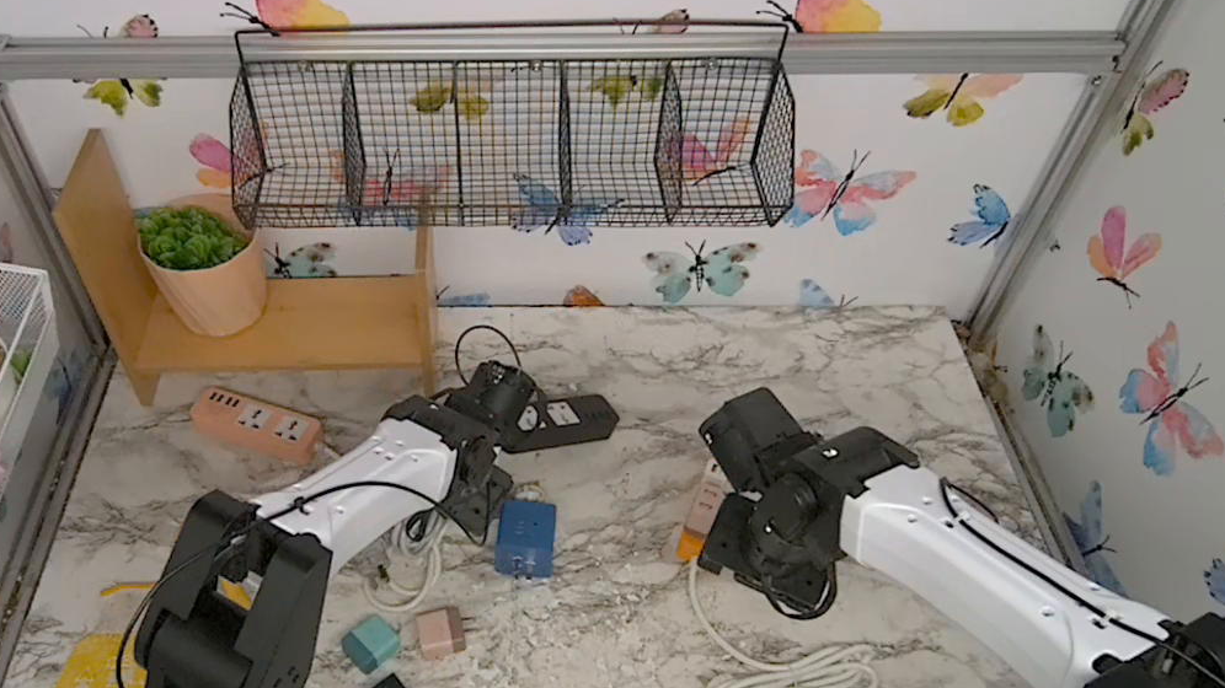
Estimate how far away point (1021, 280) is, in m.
1.172
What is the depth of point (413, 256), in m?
0.998
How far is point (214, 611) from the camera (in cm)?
57.0
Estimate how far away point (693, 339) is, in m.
1.223
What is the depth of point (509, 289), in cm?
127.3
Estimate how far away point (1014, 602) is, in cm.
50.7
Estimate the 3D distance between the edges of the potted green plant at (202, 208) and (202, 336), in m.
0.147
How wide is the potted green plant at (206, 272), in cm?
12.3
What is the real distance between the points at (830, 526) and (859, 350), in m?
0.662
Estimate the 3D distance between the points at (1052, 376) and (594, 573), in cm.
62.0
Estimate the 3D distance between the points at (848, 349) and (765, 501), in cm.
63.1
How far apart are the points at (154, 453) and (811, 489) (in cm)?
78.7
